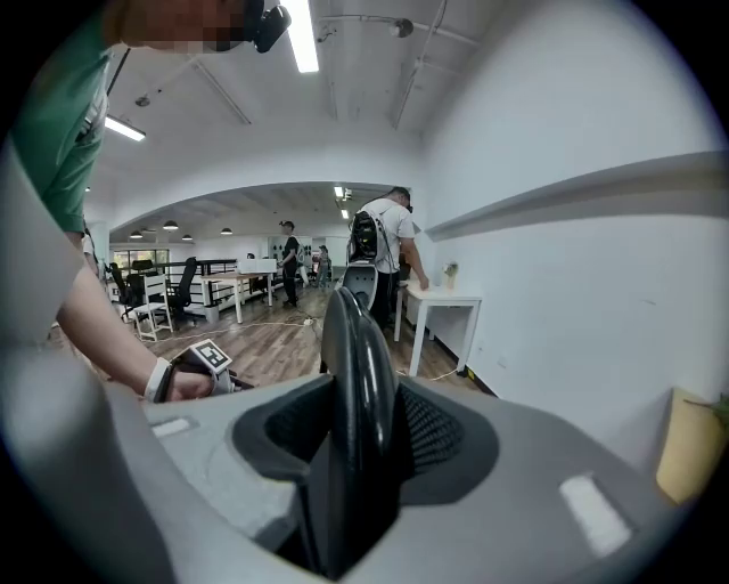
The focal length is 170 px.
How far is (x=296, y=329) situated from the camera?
8.195 feet

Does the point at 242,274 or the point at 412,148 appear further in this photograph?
the point at 242,274

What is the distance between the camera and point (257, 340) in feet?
6.613

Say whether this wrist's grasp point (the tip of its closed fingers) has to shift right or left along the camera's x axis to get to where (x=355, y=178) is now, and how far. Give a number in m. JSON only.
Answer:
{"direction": "left", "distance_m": 0.143}

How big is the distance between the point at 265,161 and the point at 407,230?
260.2cm

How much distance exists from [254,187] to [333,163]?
1.343 m

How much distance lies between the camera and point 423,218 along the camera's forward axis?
7.895 ft

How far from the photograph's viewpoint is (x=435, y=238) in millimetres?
2340

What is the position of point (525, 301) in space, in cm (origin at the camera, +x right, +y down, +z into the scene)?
(108.2, 7.0, 91.7)

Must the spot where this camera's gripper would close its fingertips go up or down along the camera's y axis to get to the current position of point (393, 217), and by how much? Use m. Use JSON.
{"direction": "up", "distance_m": 0.672}

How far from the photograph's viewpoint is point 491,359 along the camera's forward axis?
1.189 metres

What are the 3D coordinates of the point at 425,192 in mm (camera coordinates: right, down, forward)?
(885, -1476, 2281)

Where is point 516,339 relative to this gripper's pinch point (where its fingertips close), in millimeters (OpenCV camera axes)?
(1076, 288, 862)

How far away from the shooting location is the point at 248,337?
2.069m

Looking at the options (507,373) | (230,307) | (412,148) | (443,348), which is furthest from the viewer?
(230,307)

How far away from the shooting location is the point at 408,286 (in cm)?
174.8

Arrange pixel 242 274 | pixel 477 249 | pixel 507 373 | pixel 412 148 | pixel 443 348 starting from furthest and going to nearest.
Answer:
pixel 242 274 > pixel 412 148 > pixel 443 348 > pixel 477 249 > pixel 507 373

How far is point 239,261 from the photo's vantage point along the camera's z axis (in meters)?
2.652

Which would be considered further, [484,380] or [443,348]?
[443,348]

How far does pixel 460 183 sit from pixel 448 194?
262mm

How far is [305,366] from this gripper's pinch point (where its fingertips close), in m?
1.752

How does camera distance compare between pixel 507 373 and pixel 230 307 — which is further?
pixel 230 307

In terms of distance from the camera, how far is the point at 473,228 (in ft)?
4.914

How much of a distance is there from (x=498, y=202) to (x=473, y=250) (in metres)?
0.587

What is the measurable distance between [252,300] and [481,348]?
184.87 inches

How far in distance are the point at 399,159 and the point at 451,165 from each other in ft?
3.582

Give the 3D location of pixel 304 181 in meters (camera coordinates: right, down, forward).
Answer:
(-0.923, -1.649, 2.258)
